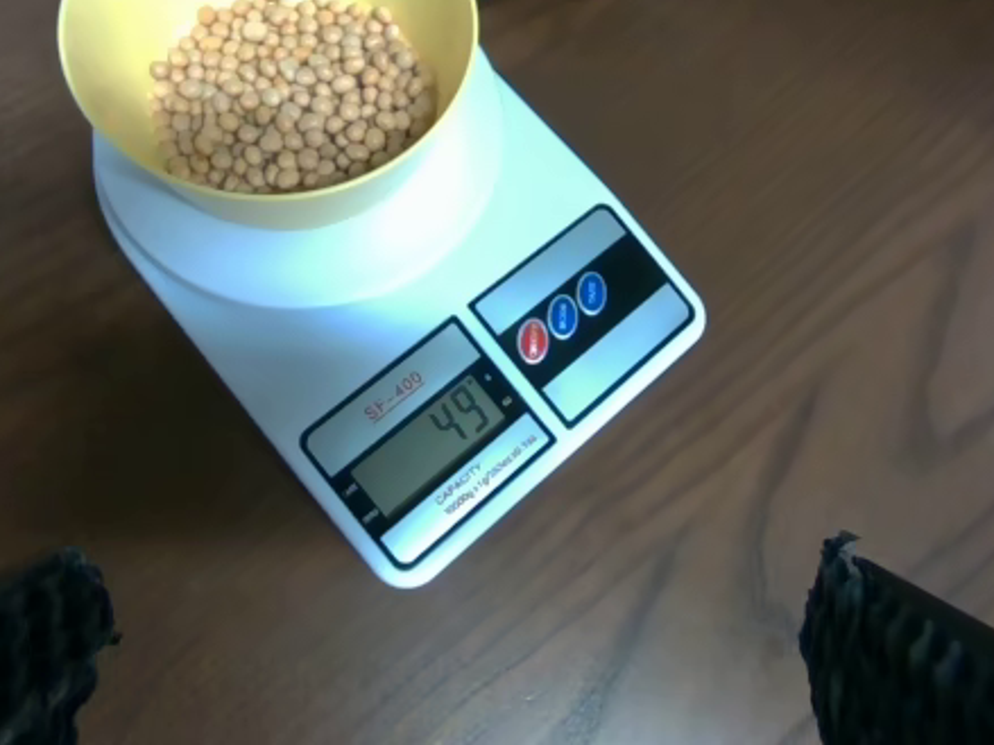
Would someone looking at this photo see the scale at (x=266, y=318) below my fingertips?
no
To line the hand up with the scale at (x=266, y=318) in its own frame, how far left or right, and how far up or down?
left: 2.6 inches, then down: 1.2 inches
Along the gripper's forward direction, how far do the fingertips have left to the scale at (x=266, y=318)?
6.0 inches
